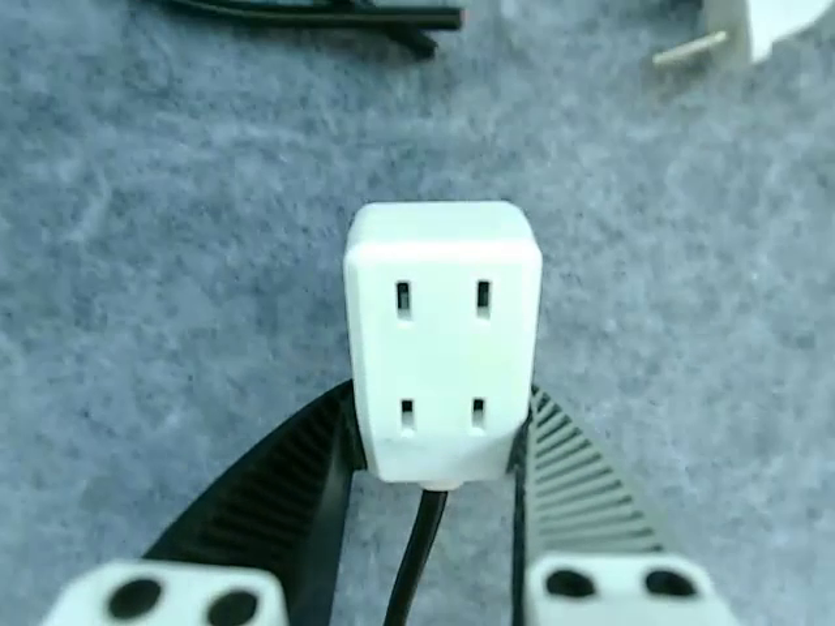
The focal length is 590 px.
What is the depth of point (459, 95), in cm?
11.1
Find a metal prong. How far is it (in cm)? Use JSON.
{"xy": [683, 52], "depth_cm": 10.3}
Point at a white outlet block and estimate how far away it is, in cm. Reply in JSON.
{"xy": [441, 274], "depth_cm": 9.2}
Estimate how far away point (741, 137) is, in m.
0.11
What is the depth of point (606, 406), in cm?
13.4
